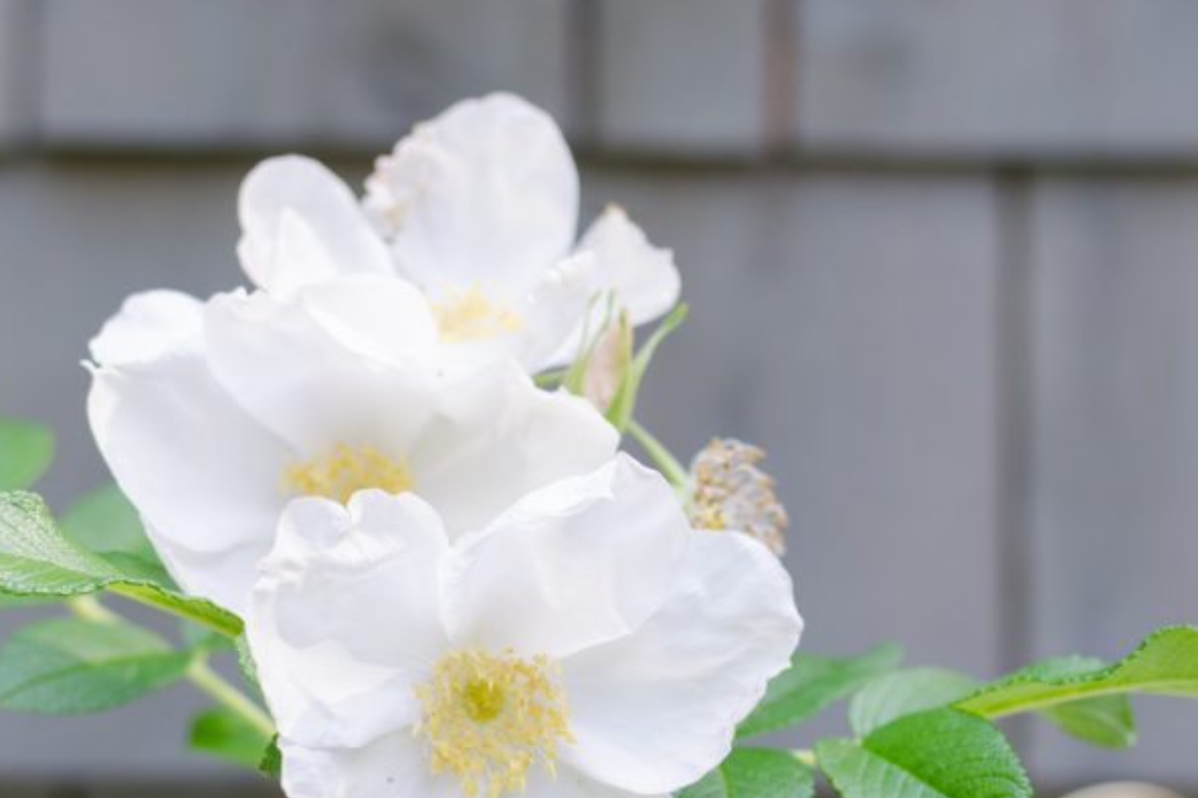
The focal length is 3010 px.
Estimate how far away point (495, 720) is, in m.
0.444
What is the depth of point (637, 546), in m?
0.430
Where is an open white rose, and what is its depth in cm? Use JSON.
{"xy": [510, 706], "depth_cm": 44.4}
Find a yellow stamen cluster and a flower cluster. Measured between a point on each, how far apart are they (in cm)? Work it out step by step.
Yellow stamen cluster: at (491, 720), depth ≈ 44.4 cm
Flower cluster: at (447, 538), depth ≈ 44.7 cm
Difference in the image plane ≈ 2.8 cm
Depth difference = 44.7 - 44.4 = 0.3 cm
Total distance = √(difference in the image plane² + depth difference²) = √(2.8² + 0.3²) = 2.8 cm
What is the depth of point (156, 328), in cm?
47.0
